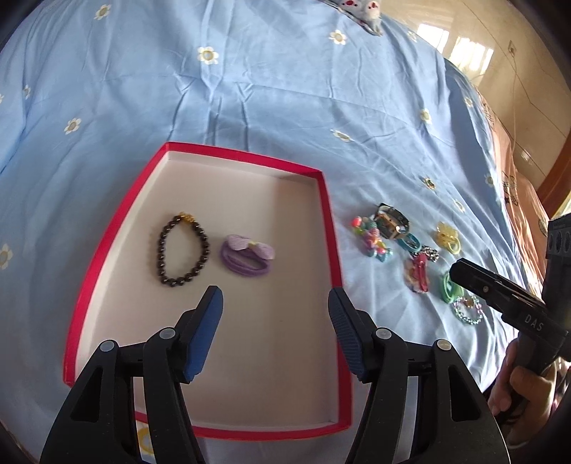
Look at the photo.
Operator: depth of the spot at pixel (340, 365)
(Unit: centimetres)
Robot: 14.8 centimetres
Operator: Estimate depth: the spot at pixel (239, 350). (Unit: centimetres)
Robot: 15.3 centimetres
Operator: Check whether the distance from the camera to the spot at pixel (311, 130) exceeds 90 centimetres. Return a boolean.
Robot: False
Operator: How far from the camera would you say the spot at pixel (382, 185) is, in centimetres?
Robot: 31.7 centimetres
